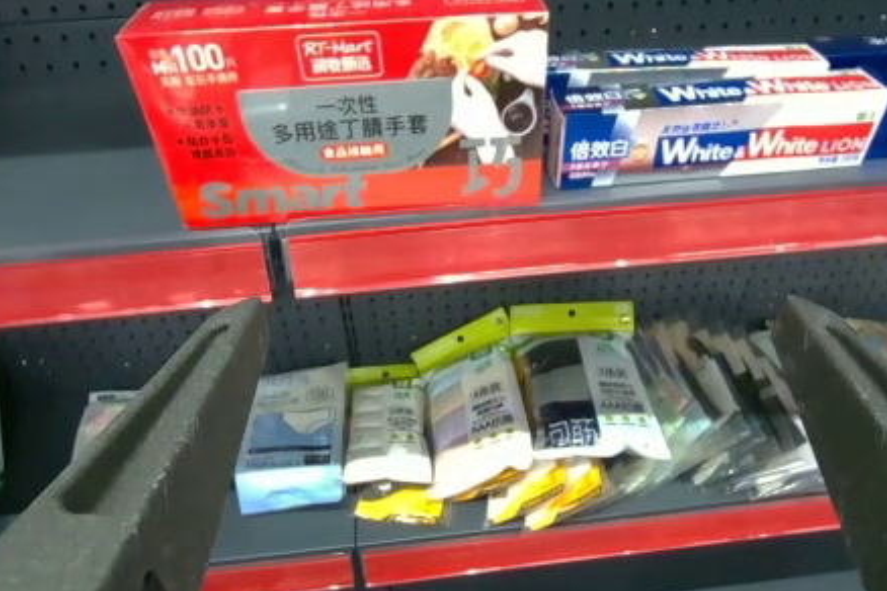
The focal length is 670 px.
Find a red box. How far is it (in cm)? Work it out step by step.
Position in the image: (343, 102)
Edges: (147, 116), (543, 90)
Size in the image = √((543 − 147)² + (116 − 90)²) = 397 px
True size ≈ 22.6 cm
Distance = focal length × true size ÷ size in the image = 670 × 22.6 ÷ 397 = 38.1 cm
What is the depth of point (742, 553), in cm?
104.4
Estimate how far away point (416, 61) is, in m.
0.370
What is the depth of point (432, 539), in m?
0.709
